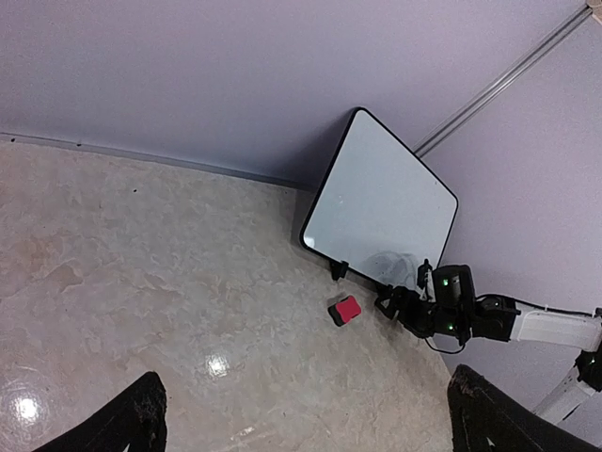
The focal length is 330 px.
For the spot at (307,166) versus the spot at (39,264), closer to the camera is the spot at (39,264).
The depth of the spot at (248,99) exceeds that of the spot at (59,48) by 8.8 inches.
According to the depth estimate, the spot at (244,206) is 22.6 inches from the camera.
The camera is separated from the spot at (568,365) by 23.5 inches.
